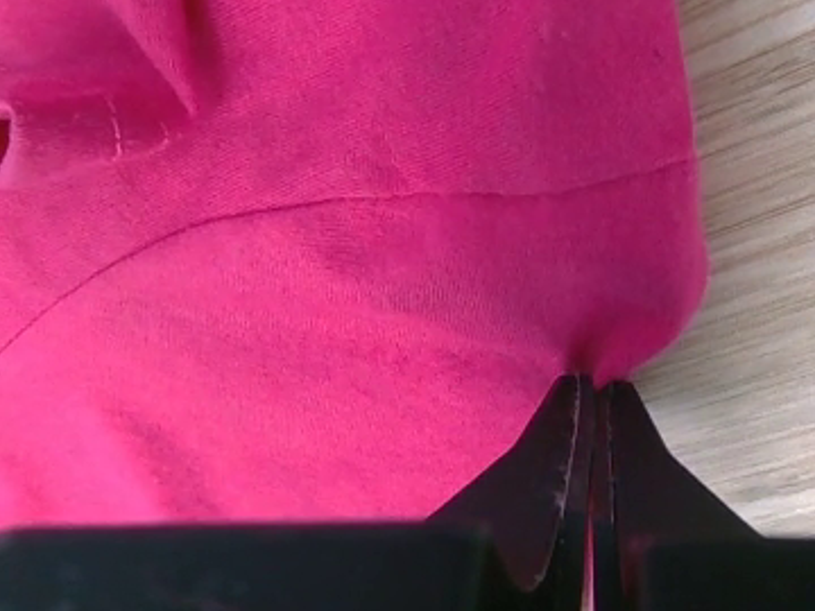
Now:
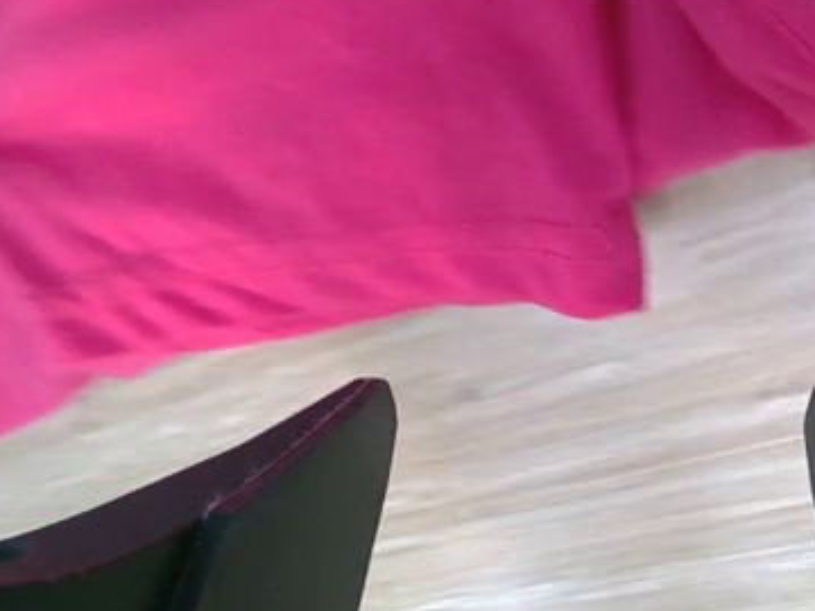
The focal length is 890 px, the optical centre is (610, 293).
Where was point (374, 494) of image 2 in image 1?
on the gripper
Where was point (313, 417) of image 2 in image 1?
on the gripper
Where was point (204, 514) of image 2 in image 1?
on the gripper
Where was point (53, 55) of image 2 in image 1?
out of view
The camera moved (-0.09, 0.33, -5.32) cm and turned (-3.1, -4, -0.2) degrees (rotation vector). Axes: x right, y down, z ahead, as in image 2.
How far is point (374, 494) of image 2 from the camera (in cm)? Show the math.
Same point in image 1: it moves with the camera, so can't triangulate
Depth ≈ 13.8 cm
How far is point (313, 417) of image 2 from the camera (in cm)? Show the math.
Same point in image 1: it moves with the camera, so can't triangulate
Depth ≈ 12.2 cm
